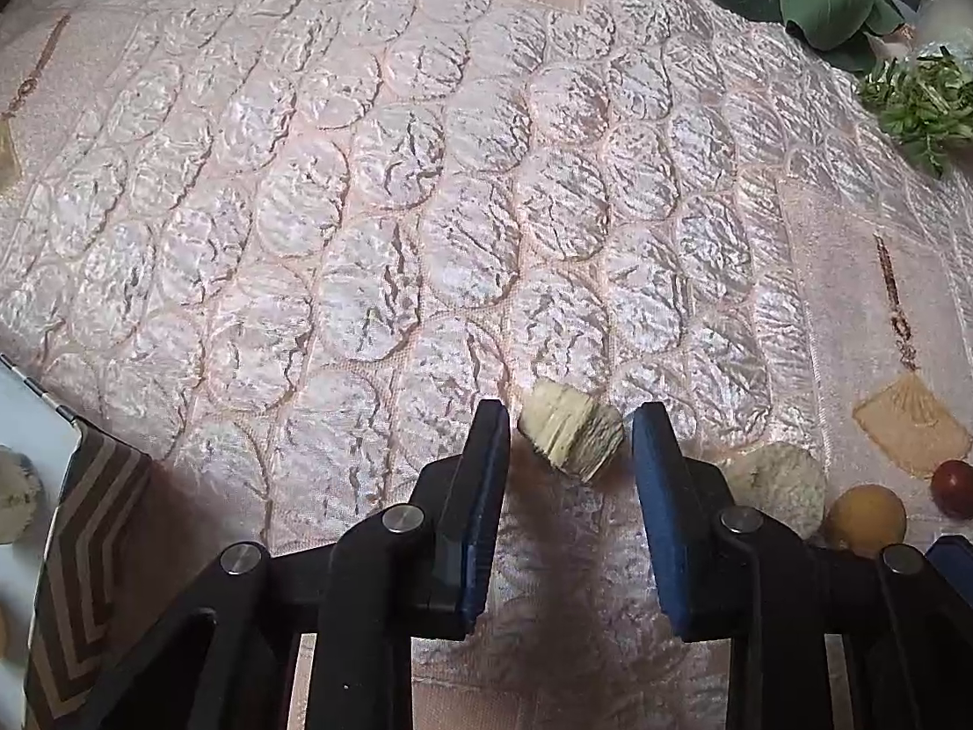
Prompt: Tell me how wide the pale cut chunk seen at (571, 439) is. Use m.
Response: approx. 0.024 m

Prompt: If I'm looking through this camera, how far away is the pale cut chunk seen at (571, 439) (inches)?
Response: approx. 4.5 in

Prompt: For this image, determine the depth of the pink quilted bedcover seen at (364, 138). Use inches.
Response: approx. 6.3 in

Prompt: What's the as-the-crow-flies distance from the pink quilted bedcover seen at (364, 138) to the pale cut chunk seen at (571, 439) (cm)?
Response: approx. 11.4 cm

